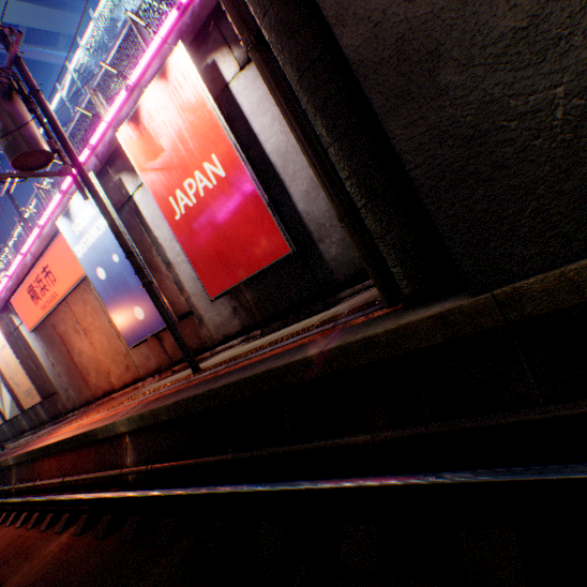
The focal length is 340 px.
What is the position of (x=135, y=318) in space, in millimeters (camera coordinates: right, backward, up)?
(-4569, -9756, -729)

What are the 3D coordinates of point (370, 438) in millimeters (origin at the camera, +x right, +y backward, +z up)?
(846, -3875, -1623)

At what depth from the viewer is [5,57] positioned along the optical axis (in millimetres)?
32011

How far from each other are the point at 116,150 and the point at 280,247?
551 centimetres

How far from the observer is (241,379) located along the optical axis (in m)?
5.27

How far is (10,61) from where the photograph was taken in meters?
7.27

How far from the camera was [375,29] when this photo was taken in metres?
2.99

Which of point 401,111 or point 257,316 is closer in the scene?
point 401,111

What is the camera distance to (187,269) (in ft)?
29.6

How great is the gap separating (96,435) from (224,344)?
3869 millimetres

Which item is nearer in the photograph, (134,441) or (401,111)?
(401,111)

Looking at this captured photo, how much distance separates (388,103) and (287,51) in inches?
58.9

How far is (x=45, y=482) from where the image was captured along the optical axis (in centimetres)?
1050

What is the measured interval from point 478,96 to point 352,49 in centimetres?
119

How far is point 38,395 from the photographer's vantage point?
15.5 metres

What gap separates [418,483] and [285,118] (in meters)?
4.24

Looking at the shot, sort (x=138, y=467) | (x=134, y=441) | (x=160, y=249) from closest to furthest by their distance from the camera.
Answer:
1. (x=138, y=467)
2. (x=134, y=441)
3. (x=160, y=249)

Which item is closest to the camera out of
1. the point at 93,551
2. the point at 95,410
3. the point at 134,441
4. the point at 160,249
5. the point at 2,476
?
the point at 93,551

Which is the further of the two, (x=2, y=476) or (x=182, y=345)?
(x=2, y=476)

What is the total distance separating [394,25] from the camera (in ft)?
9.58

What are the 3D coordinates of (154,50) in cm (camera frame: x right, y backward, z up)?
(-318, -766, 552)

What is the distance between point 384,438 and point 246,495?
1.74 metres

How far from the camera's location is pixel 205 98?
20.8ft
